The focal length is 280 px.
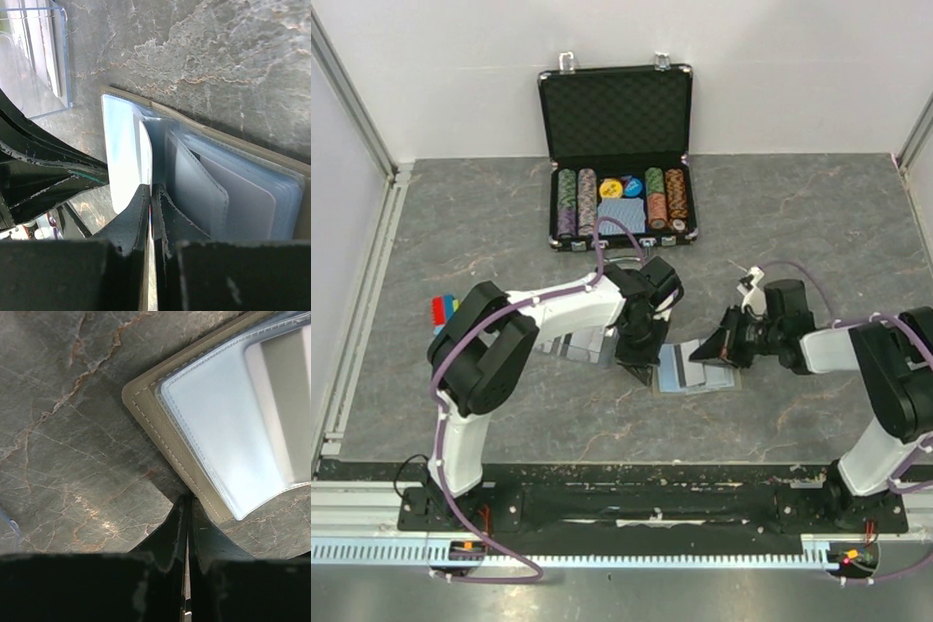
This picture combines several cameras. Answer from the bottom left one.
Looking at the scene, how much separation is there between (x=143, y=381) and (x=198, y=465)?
0.046 m

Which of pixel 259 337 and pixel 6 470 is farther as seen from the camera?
pixel 6 470

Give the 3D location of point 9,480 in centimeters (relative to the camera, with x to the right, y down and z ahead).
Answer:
(-5.7, 0.6, 11.9)

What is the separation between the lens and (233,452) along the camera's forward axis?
11.9cm

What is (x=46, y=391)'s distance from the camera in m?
0.095

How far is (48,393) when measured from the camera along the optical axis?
95 mm

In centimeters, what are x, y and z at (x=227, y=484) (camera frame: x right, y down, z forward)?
(3.4, 0.9, 13.1)

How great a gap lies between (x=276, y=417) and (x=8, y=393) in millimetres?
96

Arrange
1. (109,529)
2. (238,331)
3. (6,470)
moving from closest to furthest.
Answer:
1. (238,331)
2. (6,470)
3. (109,529)

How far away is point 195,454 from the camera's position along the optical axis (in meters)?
0.119

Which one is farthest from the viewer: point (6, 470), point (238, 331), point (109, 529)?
point (109, 529)

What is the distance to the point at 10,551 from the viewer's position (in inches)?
6.00

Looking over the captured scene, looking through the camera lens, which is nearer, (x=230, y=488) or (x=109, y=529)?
(x=230, y=488)

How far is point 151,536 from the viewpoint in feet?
0.304

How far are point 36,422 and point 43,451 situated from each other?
14 mm

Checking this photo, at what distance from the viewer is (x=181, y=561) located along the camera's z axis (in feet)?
0.225

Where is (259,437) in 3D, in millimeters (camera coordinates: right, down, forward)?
(45, -12, 116)

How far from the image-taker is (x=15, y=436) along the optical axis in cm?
10.5

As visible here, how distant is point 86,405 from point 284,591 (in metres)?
0.088

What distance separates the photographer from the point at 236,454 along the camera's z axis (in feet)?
0.394

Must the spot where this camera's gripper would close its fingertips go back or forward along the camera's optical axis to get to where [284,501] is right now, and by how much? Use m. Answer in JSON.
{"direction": "forward", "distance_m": 0.020}

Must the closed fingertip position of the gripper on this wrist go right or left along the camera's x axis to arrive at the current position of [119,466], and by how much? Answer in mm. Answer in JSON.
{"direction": "left", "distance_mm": 33}

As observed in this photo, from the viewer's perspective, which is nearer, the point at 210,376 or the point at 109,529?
the point at 210,376

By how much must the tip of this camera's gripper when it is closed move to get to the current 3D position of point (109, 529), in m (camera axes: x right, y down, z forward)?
(-0.042, 0.015, 0.006)

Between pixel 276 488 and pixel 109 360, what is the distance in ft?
0.339

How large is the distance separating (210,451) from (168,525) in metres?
0.036

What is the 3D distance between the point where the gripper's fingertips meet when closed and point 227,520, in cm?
3.4
